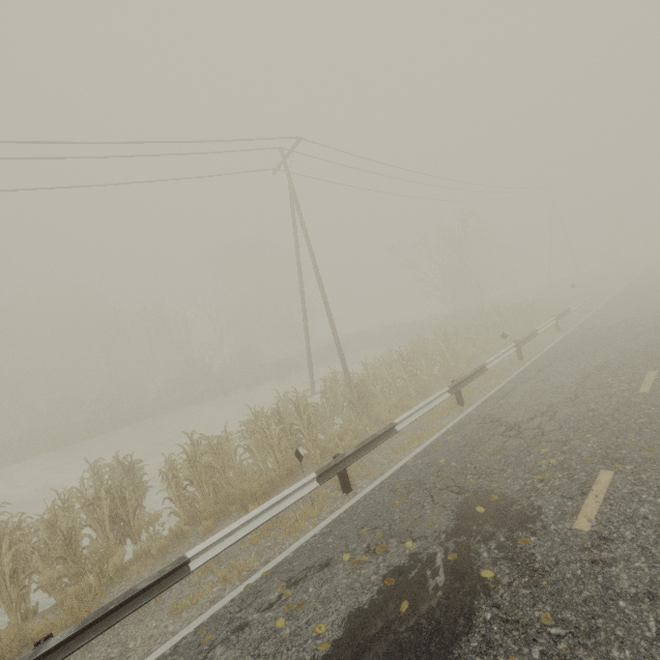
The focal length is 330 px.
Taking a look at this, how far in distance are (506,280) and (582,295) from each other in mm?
21373

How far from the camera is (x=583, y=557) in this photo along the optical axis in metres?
3.87

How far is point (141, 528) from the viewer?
779 cm

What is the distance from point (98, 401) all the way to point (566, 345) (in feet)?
114

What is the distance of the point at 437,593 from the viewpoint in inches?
156

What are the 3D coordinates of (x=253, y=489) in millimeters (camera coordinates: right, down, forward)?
(-1762, 3678, 7623)

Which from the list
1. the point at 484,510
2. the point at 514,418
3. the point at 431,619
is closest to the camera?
the point at 431,619

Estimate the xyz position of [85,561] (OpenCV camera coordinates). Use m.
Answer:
(-5.00, 4.73, 6.78)

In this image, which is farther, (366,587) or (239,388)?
(239,388)

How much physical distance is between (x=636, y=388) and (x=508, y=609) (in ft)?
22.7

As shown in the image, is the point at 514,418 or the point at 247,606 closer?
the point at 247,606

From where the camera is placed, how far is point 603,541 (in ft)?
13.2

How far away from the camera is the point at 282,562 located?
541 cm

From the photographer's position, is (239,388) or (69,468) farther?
(239,388)

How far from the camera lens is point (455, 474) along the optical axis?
6.40 metres

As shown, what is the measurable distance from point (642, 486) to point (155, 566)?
8.48m

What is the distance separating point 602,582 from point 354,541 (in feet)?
10.4

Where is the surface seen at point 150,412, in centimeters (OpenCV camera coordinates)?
(-1580, 733, 2925)

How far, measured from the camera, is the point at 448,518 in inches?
205

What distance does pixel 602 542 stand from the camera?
13.1 feet

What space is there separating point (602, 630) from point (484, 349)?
14688 millimetres

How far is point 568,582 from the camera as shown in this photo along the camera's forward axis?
11.9ft

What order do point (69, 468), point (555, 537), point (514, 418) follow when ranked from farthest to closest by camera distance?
point (69, 468)
point (514, 418)
point (555, 537)
